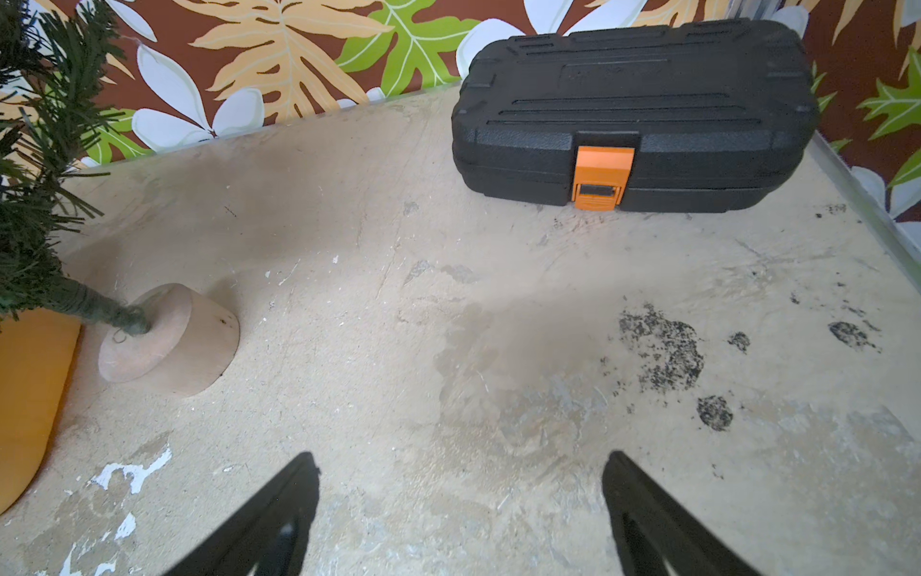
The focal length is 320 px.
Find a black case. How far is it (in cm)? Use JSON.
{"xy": [698, 94], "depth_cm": 22.0}
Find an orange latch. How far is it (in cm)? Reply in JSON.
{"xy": [602, 164], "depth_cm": 22.9}
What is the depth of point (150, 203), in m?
0.416
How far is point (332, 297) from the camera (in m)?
0.287
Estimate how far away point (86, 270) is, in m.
0.376
